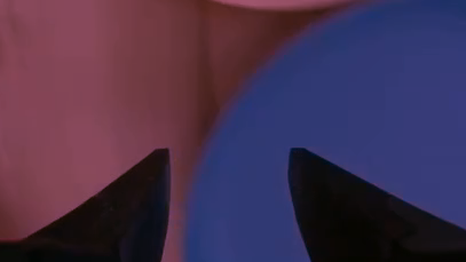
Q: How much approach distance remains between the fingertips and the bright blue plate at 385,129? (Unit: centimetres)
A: 5.9 cm
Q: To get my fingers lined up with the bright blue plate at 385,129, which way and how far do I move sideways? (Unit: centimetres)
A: right: 7.5 cm
